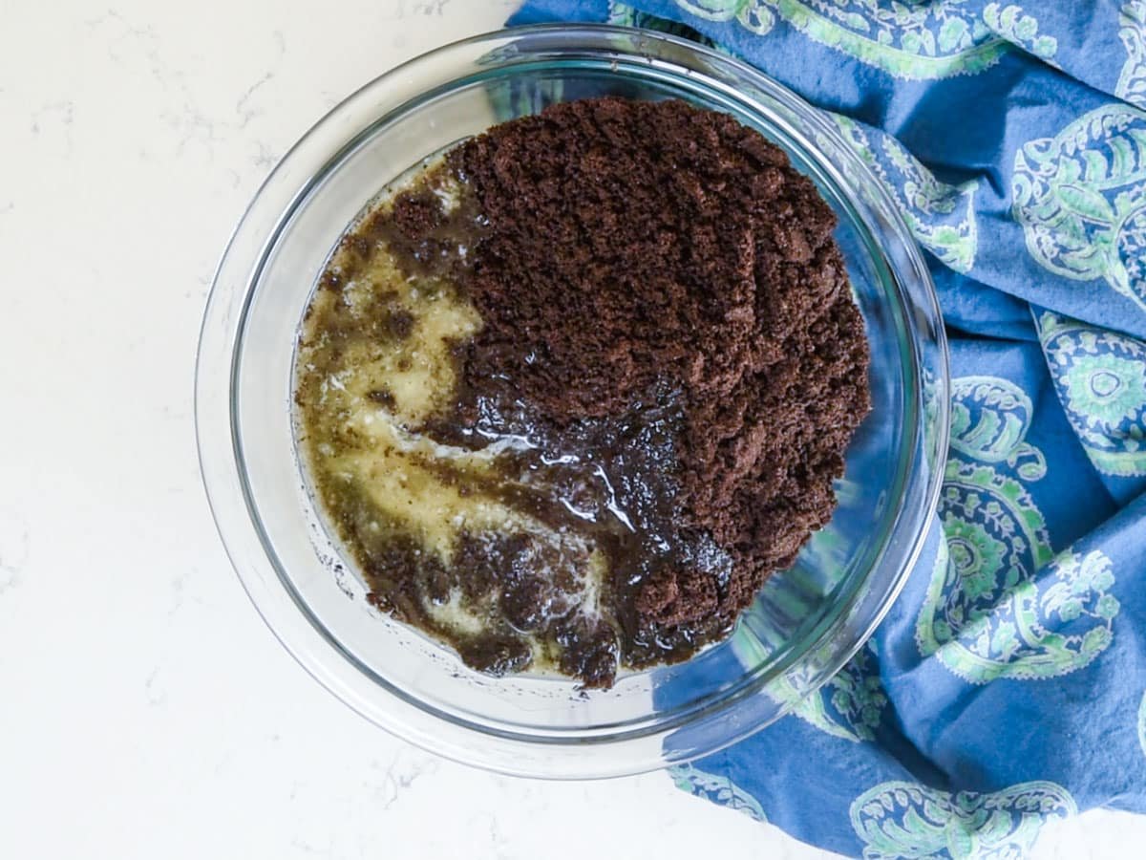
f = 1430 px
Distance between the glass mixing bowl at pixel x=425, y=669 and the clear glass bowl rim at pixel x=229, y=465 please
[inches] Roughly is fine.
4 in

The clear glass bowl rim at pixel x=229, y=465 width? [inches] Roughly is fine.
10 in

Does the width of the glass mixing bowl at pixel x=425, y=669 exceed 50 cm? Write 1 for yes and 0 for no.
0

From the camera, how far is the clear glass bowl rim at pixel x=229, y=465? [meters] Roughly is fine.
0.47 m

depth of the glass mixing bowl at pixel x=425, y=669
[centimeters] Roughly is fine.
49 cm

